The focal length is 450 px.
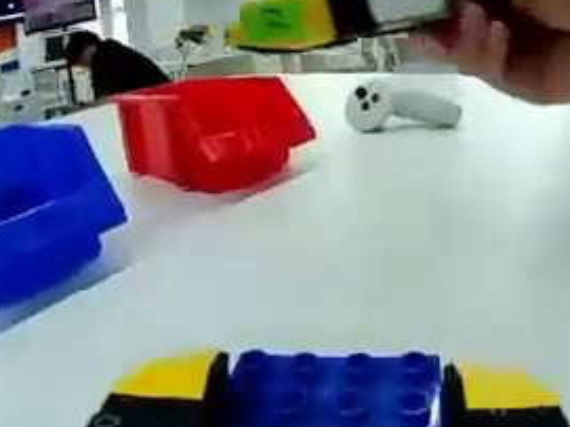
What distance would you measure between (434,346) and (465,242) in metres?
0.088

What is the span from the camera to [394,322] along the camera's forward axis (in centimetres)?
17.6

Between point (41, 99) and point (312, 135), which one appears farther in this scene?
point (41, 99)

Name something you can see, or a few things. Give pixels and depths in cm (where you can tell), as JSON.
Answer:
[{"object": "blue studded block", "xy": [337, 411], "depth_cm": 10.2}, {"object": "blue bin", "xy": [17, 215]}, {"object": "white table", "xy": [459, 251], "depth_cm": 22.0}, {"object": "white controller", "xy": [400, 104], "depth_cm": 47.2}, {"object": "red bin", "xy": [217, 131]}]

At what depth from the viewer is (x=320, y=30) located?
0.178m

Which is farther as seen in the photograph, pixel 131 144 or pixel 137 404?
pixel 131 144

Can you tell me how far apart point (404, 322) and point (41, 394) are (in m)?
0.151

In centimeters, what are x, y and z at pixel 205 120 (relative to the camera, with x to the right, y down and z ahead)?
(-8.4, -9.5, 45.2)

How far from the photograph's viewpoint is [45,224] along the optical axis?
213mm

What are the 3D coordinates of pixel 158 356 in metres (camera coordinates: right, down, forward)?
(-0.052, 0.059, 0.171)

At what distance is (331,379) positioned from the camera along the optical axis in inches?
4.43

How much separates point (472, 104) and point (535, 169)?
0.303 metres

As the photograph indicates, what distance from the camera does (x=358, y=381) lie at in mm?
110

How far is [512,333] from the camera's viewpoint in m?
0.155

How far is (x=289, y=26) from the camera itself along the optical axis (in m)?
0.179

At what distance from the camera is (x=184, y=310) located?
202mm

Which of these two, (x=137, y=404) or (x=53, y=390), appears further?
(x=53, y=390)

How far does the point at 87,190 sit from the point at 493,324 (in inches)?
8.55
